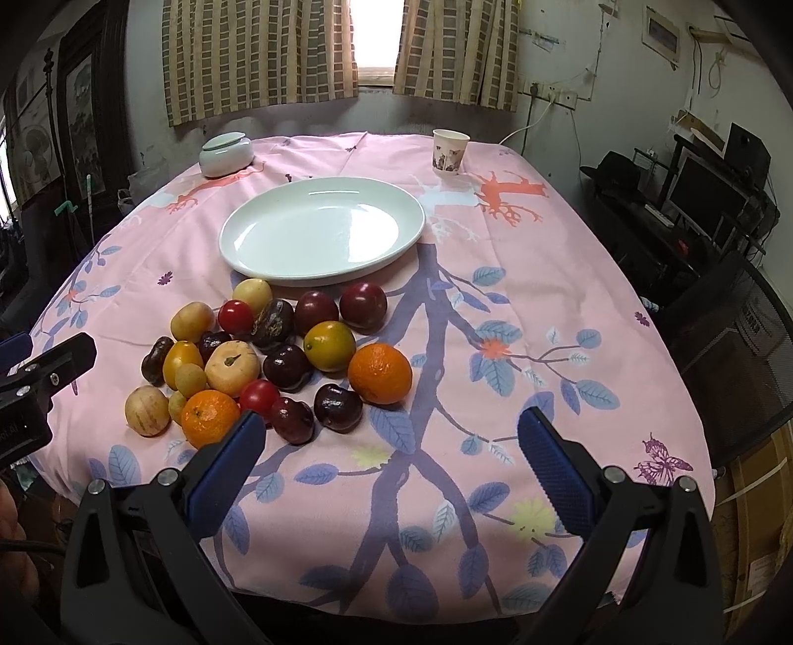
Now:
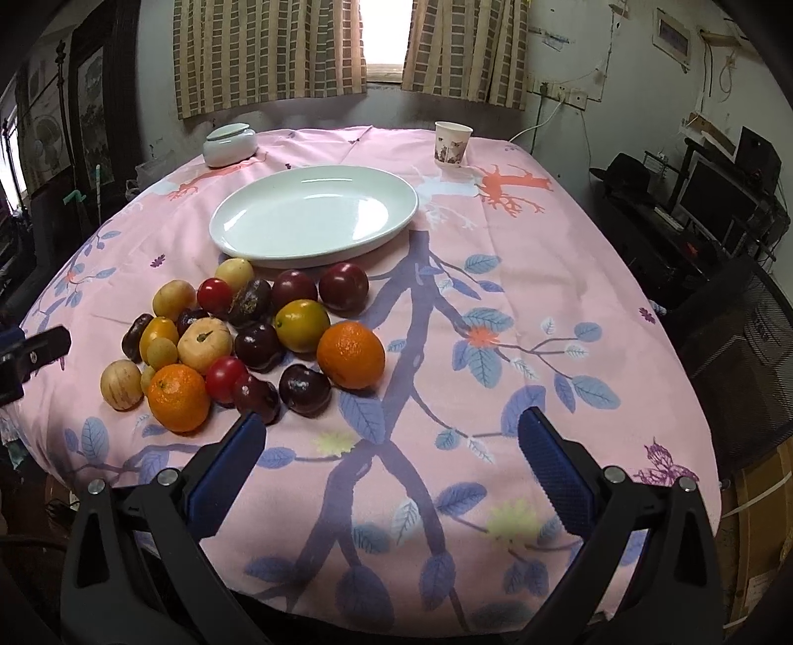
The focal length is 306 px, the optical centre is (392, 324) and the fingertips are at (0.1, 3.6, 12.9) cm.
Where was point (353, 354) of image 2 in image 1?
[386, 375]
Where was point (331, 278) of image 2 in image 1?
[352, 298]
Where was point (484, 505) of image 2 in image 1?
[509, 501]
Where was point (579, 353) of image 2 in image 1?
[582, 359]
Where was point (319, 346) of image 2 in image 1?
[351, 367]
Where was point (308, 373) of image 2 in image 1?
[340, 392]
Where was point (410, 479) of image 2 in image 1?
[445, 483]
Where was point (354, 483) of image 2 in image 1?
[396, 492]
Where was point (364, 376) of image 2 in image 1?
[395, 393]
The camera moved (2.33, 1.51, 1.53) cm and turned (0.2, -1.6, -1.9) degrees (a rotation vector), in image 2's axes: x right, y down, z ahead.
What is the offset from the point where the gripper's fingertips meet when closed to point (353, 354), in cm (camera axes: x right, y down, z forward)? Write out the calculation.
In image 1: (386, 375)
Lens distortion: small
Corrected for the turn = (386, 375) rotated by (-0.2, 1.6, 1.9) degrees = (393, 376)
Parallax in x = 393 - 353 = 40 px
Pixels from centre = 393 - 392 = 1 px
Depth = (focal length * move right - pixels from centre * move ahead) / parallax = (306 * 2.33 - 1 * 1.53) / 40 = (712.98 - 1.53) / 40 = 711.45 / 40 = 17.8 cm
Right of the camera = (x - centre x) * depth / focal length = (353 - 392) * 17.8 / 306 = -2.3 cm
Down from the camera = (y - centre y) * depth / focal length = (354 - 324) * 17.8 / 306 = 1.7 cm
Offset = (right, down, depth) - fingertips = (-2.3, 1.7, 17.8) - (0.1, 3.6, 12.9) = (-2.4, -1.9, 4.9) cm
Between the fingers? no
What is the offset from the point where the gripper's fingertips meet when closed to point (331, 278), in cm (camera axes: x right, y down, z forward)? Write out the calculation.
In image 1: (352, 298)
Lens distortion: small
Corrected for the turn = (352, 298) rotated by (-0.2, 1.6, 1.9) degrees = (362, 298)
Parallax in x = 362 - 331 = 31 px
Pixels from centre = 362 - 392 = -30 px
Depth = (focal length * move right - pixels from centre * move ahead) / parallax = (306 * 2.33 - (-30) * 1.53) / 31 = (712.98 - (-45.9)) / 31 = 758.88 / 31 = 24.5 cm
Right of the camera ≈ -5.0 cm
Down from the camera ≈ -3.8 cm
Offset = (right, down, depth) - fingertips = (-5.0, -3.8, 24.5) - (0.1, 3.6, 12.9) = (-5.1, -7.4, 11.6) cm
Between the fingers? no
